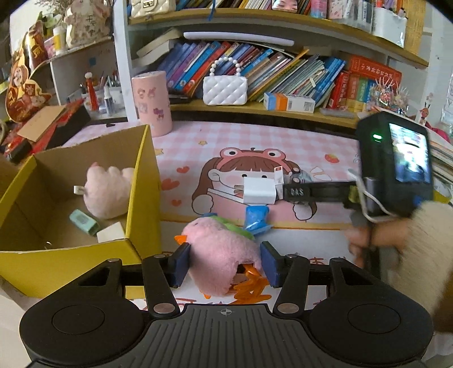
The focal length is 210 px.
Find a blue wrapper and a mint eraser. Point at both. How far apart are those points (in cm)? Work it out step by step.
Blue wrapper: at (256, 215), depth ≈ 29.6 cm
Mint eraser: at (85, 222), depth ≈ 28.0 cm
Offset across the image ≈ 26.7 cm
Depth offset = 29.6 - 28.0 = 1.6 cm
Straight-line distance = √(offset across the image² + depth offset²) = √(26.7² + 1.6²) = 26.7 cm
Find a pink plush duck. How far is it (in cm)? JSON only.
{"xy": [221, 252], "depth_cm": 13.5}
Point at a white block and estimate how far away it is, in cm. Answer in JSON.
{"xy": [110, 232], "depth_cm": 25.9}
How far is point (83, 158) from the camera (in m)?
0.297
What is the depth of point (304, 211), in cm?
33.4
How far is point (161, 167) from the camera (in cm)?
42.1
